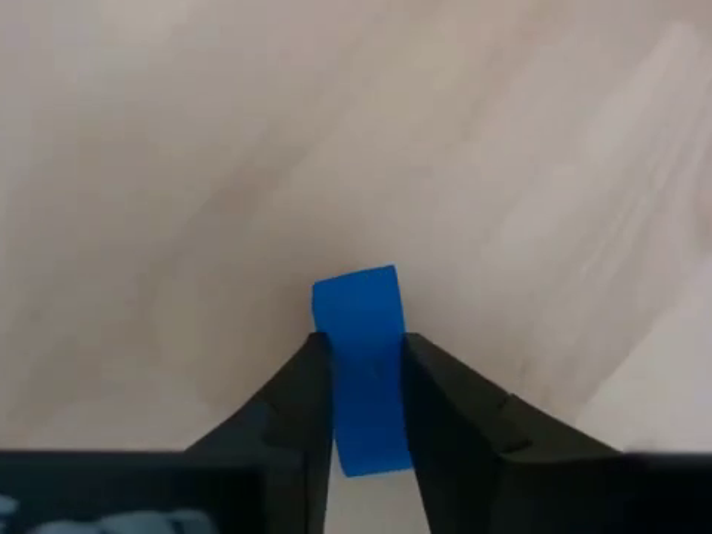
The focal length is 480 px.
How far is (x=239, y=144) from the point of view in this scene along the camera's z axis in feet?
0.379

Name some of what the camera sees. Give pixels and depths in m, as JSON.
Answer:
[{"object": "tiny blue eraser", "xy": [359, 356], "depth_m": 0.105}]

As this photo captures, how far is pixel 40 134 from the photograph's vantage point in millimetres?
111

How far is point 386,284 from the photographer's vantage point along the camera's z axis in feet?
0.349

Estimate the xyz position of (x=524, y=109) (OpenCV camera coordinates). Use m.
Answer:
(0.041, -0.039, 0.123)

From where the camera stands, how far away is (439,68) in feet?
0.397

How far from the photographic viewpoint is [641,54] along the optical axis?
126 millimetres

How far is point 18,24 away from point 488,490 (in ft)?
0.466

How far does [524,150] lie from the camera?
0.123 meters

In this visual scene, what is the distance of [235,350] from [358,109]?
0.218ft

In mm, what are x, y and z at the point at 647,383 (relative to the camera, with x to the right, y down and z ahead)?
(72, 29, 125)

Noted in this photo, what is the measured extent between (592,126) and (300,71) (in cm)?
7.4

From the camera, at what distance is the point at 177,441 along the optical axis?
113mm

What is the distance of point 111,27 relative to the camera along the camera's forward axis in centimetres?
11.3

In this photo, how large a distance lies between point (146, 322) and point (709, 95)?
151mm
